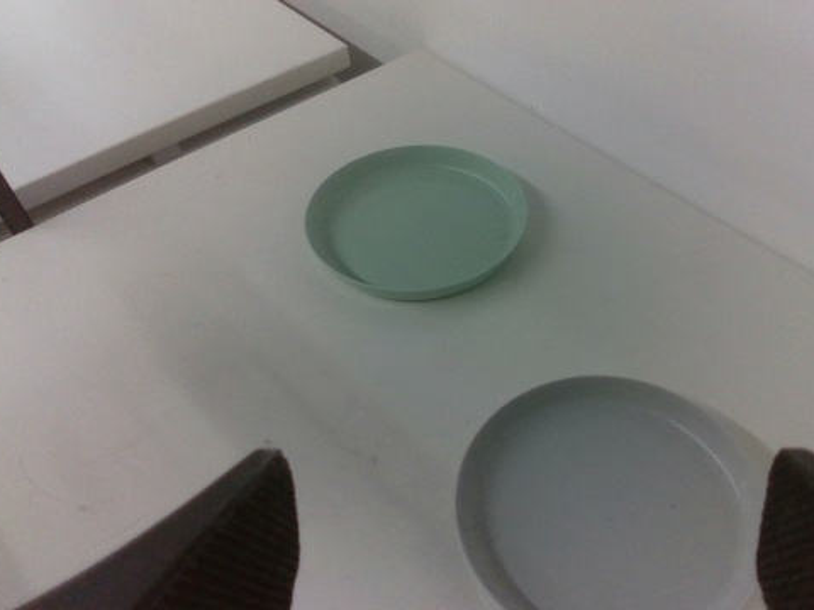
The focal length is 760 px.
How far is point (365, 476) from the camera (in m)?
0.496
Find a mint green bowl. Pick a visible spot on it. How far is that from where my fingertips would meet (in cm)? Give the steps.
Where the fingertips would meet: pixel (526, 515), depth ≈ 11.9 cm
Mint green bowl: pixel (416, 214), depth ≈ 67.8 cm
Forward = object depth − fingertip depth = 67.8 − 11.9 = 55.9 cm
Right of the fingertips ≈ -6.3 cm
Down from the fingertips ≈ -11.6 cm
Total distance = √(forward² + right² + down²) = √(55.9² + (-6.3)² + (-11.6)²) = 57.4 cm
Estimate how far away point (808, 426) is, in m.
0.530
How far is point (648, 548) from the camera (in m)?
0.461
